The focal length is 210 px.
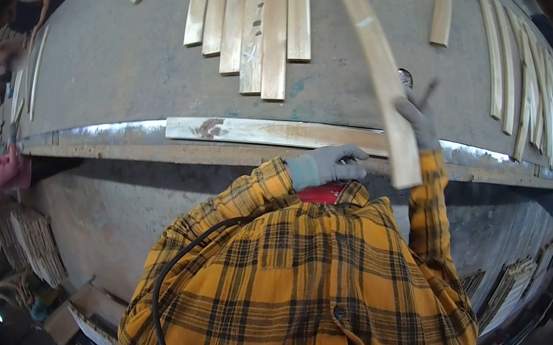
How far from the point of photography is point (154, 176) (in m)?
1.39

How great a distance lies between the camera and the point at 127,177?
1.43 m

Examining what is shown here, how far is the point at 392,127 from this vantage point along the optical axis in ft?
0.93

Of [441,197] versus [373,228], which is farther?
[441,197]

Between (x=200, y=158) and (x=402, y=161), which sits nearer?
(x=402, y=161)

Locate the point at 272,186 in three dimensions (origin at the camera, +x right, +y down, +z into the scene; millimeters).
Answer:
(-5, 20, 308)

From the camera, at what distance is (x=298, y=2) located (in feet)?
1.23

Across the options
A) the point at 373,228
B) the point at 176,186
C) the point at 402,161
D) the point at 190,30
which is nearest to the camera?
the point at 373,228

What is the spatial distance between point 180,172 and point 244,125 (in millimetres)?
1098

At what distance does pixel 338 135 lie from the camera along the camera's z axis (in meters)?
0.43

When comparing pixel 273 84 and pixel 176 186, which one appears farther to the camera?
pixel 176 186

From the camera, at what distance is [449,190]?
1115mm

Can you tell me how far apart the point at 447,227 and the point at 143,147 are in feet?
2.40

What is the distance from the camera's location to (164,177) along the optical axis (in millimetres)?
1367

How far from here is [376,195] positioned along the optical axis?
1320mm

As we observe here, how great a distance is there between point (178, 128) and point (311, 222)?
39.0 cm

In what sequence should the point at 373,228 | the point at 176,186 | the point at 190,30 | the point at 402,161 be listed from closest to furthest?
the point at 373,228
the point at 402,161
the point at 190,30
the point at 176,186

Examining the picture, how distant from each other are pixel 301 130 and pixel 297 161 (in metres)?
0.14

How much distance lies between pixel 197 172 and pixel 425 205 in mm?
1352

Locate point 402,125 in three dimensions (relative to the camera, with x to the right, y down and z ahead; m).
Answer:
(0.192, -0.073, 0.281)

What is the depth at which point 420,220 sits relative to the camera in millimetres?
314

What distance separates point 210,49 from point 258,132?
0.772 ft

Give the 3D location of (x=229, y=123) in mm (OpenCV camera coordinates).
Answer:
(-102, -106, 445)
